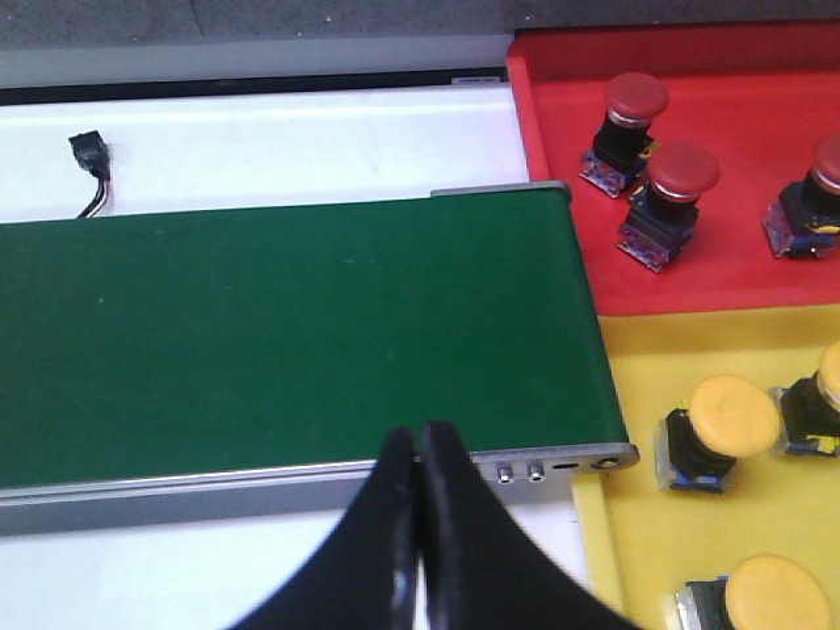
Scanning the image from left to right, would you reach the red cap seen at (x=637, y=95) before or after the gripper?
[A] before [B] after
[B]

Would pulling the red cap seen at (x=637, y=95) toward the red button seen at (x=827, y=154) mean dragging it to the right in the image?
[A] no [B] yes
[B]

